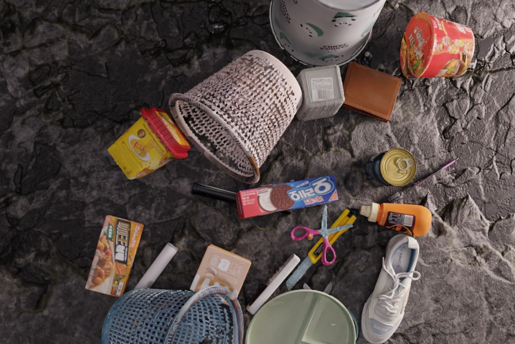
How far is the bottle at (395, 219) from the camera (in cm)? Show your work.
Edge pixels: (360, 214), (431, 221)
Actual size across the view: about 15.4 cm
Size in the image = sqrt((431 - 360)^2 + (221 - 214)^2) = 71 px
Focal length: about 510 px
Distance = focal length * actual size / size in the image = 510 * 15.4 / 71 = 110.6 cm
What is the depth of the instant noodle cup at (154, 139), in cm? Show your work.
Edge pixels: (119, 167), (176, 124)
Actual size across the view: about 14.2 cm
Size in the image = sqrt((176 - 119)^2 + (167 - 124)^2) = 71 px
Distance = focal length * actual size / size in the image = 510 * 14.2 / 71 = 102.0 cm
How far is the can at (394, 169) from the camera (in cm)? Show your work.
Edge pixels: (365, 167), (416, 167)
Actual size across the view: about 10.8 cm
Size in the image = 416 - 365 = 51 px
Distance = focal length * actual size / size in the image = 510 * 10.8 / 51 = 108.0 cm
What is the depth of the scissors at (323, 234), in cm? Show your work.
Edge pixels: (294, 227), (335, 260)
Actual size across the view: about 11.2 cm
Size in the image = sqrt((335 - 294)^2 + (260 - 227)^2) = 53 px
Distance = focal length * actual size / size in the image = 510 * 11.2 / 53 = 107.8 cm
